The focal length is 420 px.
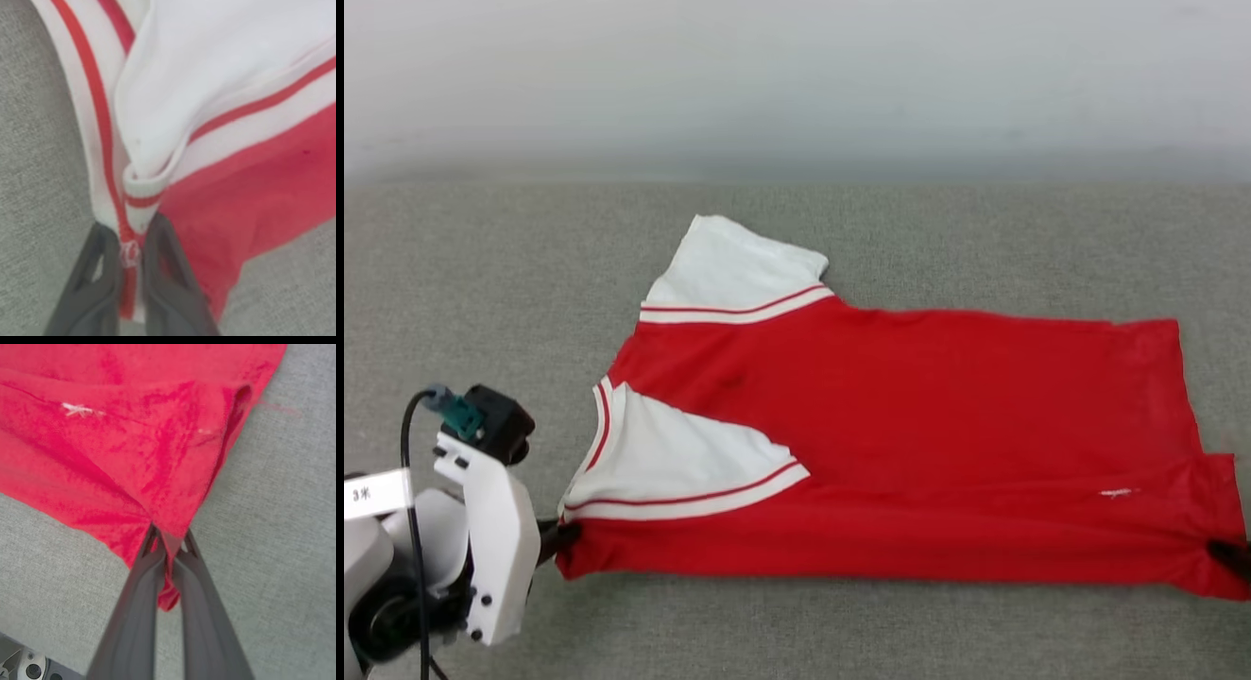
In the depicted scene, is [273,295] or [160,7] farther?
[273,295]

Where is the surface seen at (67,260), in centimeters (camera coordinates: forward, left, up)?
(15.2, 3.7, -3.4)

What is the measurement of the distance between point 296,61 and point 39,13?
0.091 meters

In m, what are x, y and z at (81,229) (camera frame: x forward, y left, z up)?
(0.154, 0.032, -0.023)

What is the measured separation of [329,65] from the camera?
0.159m

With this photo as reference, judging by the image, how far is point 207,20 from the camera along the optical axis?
138mm

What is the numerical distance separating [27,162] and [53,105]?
23 mm

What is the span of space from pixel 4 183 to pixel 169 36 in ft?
0.254

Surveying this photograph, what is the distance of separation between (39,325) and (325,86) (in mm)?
137

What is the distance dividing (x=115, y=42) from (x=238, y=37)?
4.0 cm

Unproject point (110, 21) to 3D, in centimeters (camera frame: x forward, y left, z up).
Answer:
(14.2, 1.9, 4.9)

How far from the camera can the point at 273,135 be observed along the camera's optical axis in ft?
0.506

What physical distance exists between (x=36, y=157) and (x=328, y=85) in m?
0.111

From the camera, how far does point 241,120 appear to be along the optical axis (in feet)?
0.491

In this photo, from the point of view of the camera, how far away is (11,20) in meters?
0.156

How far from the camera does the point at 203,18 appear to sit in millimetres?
138

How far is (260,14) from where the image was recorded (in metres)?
0.147

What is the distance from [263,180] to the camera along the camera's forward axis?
158 millimetres

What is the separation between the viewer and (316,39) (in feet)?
0.510
